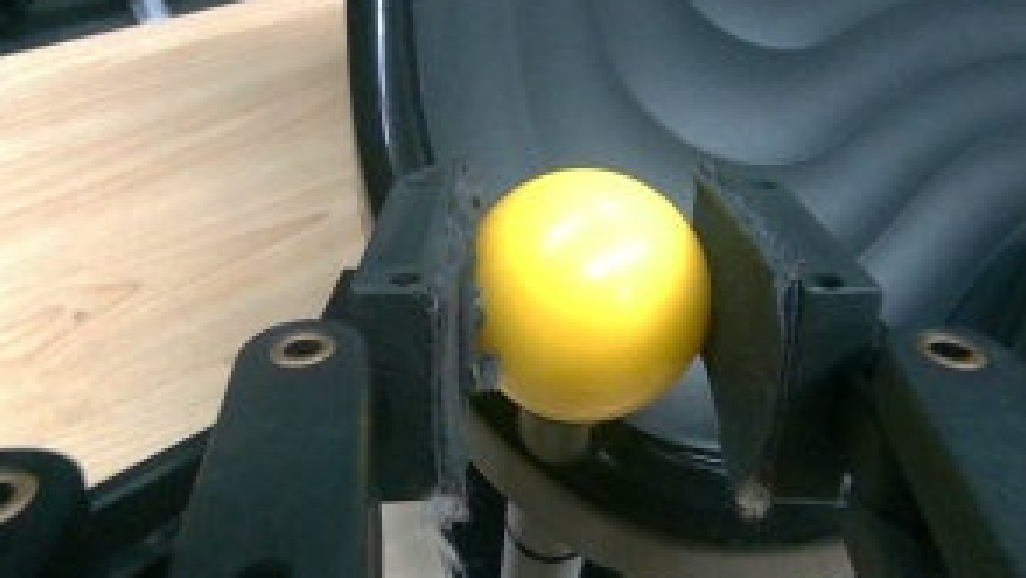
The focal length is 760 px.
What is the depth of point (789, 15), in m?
0.198
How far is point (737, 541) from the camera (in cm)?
10.4
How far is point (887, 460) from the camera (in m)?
0.070
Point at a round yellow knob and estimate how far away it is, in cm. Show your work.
Location: (586, 292)
Edges: (593, 169), (593, 422)
Size in the image = 422 − 169 = 253 px
True size ≈ 3.1 cm
Depth = focal length × true size / size in the image = 760 × 3.1 / 253 = 9.3 cm
